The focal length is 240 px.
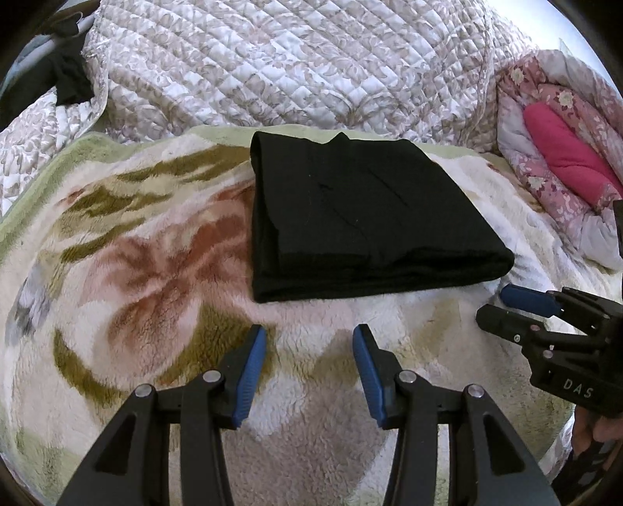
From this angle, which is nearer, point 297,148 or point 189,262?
point 189,262

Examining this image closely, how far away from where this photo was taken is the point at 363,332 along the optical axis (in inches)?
4.25

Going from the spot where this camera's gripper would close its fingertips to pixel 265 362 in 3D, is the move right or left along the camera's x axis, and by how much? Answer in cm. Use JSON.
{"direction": "left", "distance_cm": 2.2}

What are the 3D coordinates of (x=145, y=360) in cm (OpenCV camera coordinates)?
(-9.8, 5.6, 11.2)

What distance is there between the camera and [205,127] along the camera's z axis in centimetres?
29.8

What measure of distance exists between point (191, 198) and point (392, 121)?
38.2 centimetres

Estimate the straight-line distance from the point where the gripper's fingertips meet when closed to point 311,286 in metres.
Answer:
0.025

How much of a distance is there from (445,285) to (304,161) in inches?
5.99

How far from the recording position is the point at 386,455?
87mm

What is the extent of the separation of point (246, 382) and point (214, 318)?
60 mm

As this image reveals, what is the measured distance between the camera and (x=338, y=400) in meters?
0.106

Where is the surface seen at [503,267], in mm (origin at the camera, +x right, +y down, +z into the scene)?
(165, 0, 152)

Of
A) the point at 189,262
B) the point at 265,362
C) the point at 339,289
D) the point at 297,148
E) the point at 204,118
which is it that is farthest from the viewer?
the point at 204,118

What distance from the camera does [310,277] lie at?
0.133 m

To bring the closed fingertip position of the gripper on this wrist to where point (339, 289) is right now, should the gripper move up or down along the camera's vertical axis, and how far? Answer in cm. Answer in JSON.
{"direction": "up", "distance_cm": 2.2}

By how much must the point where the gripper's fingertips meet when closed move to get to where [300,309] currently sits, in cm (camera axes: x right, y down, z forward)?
(-0.4, -1.1, 0.6)

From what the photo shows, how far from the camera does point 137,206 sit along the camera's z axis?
7.37 inches

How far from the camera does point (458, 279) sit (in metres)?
0.152

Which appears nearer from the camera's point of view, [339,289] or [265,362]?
[265,362]

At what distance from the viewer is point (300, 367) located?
116 millimetres

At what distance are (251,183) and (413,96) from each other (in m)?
0.367

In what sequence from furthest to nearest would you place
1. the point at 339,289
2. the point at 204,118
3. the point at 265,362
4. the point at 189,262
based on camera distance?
the point at 204,118 > the point at 189,262 > the point at 339,289 > the point at 265,362

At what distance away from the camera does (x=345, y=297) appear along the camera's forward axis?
14.4cm

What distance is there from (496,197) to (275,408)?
385 millimetres

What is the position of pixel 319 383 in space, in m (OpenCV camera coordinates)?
(0.006, 0.059, 0.111)
